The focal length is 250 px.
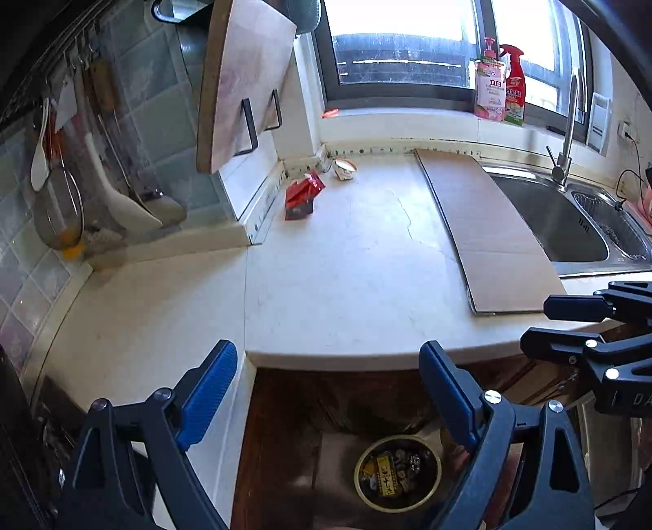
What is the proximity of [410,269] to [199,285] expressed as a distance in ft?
0.97

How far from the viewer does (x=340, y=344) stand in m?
0.25

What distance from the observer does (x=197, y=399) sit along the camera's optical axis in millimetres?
72

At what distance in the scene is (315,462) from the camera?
0.65 m

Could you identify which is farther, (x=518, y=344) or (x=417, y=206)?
(x=417, y=206)

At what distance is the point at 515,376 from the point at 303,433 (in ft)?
1.65

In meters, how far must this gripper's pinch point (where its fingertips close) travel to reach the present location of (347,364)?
0.13

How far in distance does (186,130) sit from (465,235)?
41.8cm

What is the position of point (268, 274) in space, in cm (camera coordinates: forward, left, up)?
(33.6, 7.5, 0.2)

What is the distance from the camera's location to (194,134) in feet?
0.87

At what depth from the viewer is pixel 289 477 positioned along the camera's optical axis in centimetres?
40.7

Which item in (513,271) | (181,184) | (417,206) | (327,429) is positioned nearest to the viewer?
(513,271)

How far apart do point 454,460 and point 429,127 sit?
100.6cm

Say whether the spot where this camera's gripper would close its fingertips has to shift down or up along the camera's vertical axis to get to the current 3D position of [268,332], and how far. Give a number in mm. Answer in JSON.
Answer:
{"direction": "down", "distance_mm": 28}

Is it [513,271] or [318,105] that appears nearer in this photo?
[513,271]

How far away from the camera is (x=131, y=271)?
407mm

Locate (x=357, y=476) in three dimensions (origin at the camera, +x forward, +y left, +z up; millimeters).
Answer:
(512, -90, -537)

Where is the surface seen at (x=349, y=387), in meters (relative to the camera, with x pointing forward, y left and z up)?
(0.357, -0.039, -0.171)

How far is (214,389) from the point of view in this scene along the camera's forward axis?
0.282ft

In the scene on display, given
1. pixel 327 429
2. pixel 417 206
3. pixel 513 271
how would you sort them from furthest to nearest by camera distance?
1. pixel 327 429
2. pixel 417 206
3. pixel 513 271

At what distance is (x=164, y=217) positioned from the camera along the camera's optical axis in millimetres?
347

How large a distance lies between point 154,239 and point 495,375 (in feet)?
1.97

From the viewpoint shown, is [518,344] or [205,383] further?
[518,344]

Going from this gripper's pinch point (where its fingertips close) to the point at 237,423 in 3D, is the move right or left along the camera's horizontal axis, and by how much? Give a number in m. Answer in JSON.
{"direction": "left", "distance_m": 0.089}

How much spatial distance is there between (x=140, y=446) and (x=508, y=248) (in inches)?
21.28

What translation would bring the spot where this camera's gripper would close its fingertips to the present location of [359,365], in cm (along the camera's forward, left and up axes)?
(11.8, -3.7, -5.8)

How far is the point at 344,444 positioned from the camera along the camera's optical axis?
2.492 ft
